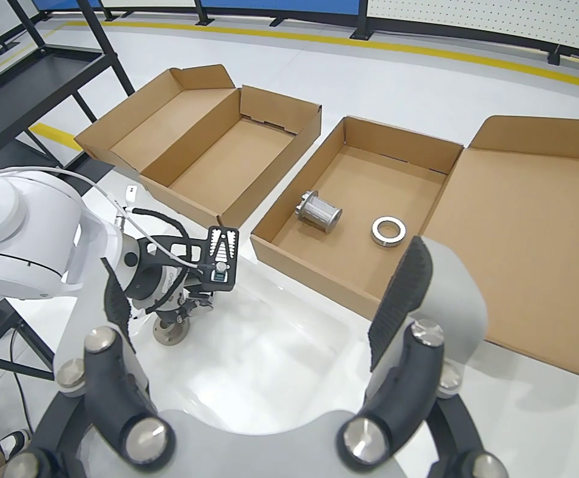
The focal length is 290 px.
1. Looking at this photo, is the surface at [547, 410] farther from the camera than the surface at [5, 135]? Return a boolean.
false
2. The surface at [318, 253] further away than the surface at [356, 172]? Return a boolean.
false
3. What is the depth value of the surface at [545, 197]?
~365 mm
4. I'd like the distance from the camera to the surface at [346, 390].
~368 mm
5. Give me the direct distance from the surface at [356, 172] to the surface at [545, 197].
~270 mm
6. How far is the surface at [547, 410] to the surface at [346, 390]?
~227 mm
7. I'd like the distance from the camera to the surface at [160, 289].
~335 mm
